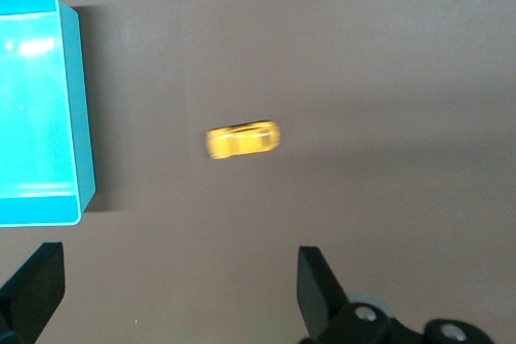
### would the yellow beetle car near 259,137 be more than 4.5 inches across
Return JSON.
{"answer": false}

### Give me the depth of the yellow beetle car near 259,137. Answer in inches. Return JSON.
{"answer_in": 24.4}

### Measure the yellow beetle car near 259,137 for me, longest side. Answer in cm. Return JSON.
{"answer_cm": 11.4}

